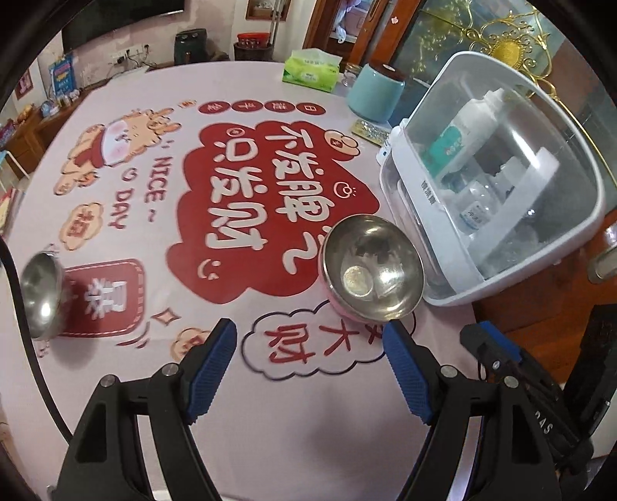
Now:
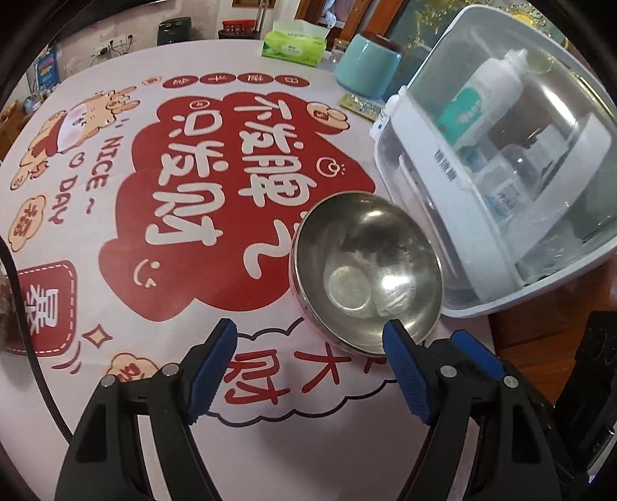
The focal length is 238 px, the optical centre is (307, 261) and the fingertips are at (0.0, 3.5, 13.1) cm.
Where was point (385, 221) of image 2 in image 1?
[382, 233]
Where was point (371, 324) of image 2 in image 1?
[373, 305]
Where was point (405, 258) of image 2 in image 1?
[396, 260]
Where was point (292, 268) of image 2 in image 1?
[320, 269]
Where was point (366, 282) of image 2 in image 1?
[369, 277]
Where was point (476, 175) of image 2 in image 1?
[456, 195]
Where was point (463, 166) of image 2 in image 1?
[446, 190]
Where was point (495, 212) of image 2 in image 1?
[466, 226]
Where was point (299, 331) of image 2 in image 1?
[323, 310]
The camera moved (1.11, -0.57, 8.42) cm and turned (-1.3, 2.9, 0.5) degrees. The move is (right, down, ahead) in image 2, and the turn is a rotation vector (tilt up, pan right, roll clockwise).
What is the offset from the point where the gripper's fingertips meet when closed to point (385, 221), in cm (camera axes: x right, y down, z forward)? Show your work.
Match in image 1: (382, 233)
Lens distortion: too large to triangulate
Depth by eye ≈ 17.8 cm
Right of the camera ≈ 6.1 cm
Down from the camera ≈ -3.2 cm
From the fingertips = (right, down, depth) - fingertips = (6.1, -3.2, 17.8) - (0.0, 3.5, 13.1) = (6.1, -6.7, 4.7) cm
Would the fingertips close on that exact spot? no
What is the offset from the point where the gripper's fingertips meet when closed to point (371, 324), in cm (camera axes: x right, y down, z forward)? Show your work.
Match in image 1: (373, 305)
Lens distortion: small
With the camera's turn undone = (373, 305) rotated by (1.3, -2.9, -0.5) degrees = (360, 298)
Shift in y = 298 - 324 = -26 px
Pixels from centre = 298 - 261 = 37 px
Depth = (focal length · move down - pixels from centre · move ahead) / shift = (238 · (-0.57) - 37 · 8.42) / (-26) = (-135.66 - 311.54) / (-26) = -447.2 / (-26) = 17.2 cm
Right of the camera ≈ 4.9 cm
Down from the camera ≈ 4.8 cm
From the fingertips = (right, down, depth) - fingertips = (4.9, 4.8, 17.2) - (0.0, 3.5, 13.1) = (4.9, 1.3, 4.1) cm
Would the fingertips close on that exact spot? no
